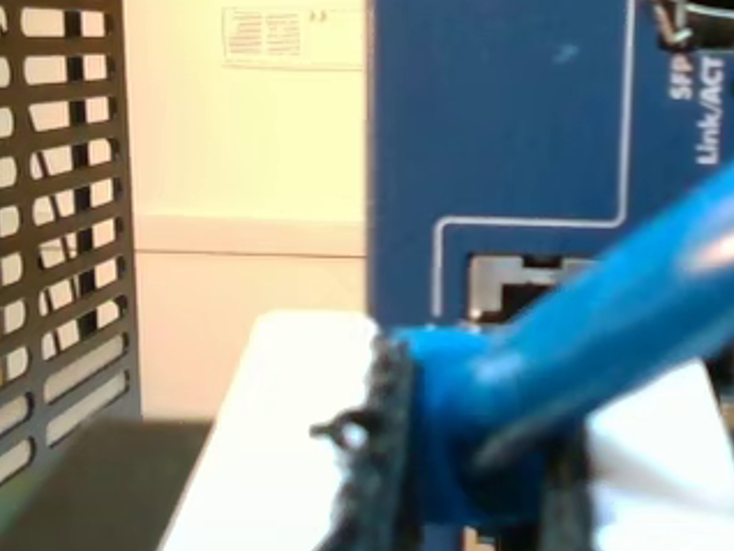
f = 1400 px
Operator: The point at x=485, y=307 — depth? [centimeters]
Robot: I'd estimate 12.6 cm.
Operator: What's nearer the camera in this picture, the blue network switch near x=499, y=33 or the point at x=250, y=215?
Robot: The blue network switch near x=499, y=33, I think.
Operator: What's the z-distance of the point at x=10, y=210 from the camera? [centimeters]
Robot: Approximately 43.5 cm.
